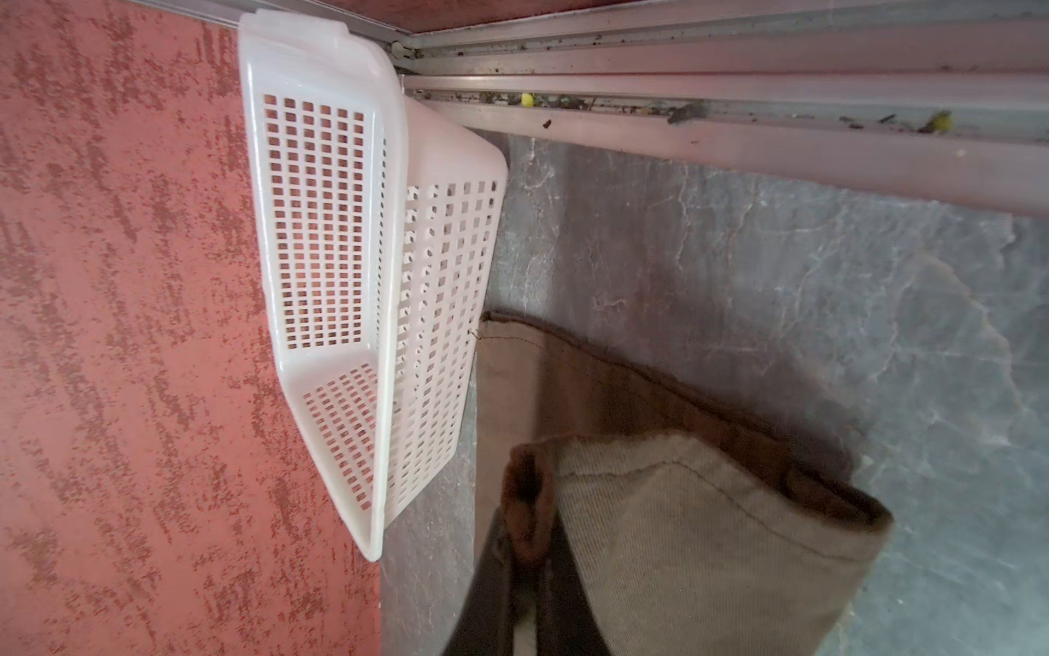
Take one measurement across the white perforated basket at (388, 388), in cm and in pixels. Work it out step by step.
True size ≈ 30.8 cm
Edge pixels: (365, 40), (412, 498)
Size in pixels = sqrt((412 - 365)^2 + (498 - 40)^2) = 460 px
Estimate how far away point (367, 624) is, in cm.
74.2
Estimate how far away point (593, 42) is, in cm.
24.9
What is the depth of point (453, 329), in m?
0.272
